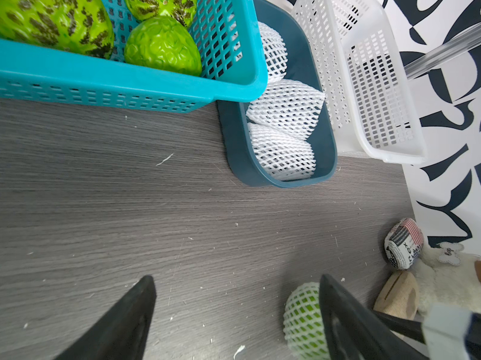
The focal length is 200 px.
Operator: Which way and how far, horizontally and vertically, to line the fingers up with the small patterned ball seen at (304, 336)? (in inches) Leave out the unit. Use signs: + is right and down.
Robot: (3.0, 6.1)
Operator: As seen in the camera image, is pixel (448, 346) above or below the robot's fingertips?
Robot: below
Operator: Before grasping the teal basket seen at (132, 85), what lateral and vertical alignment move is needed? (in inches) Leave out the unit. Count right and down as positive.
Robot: (-2.3, -3.1)
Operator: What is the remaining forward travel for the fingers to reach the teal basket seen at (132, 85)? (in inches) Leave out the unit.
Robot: 2.5
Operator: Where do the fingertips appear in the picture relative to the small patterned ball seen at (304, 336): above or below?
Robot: above
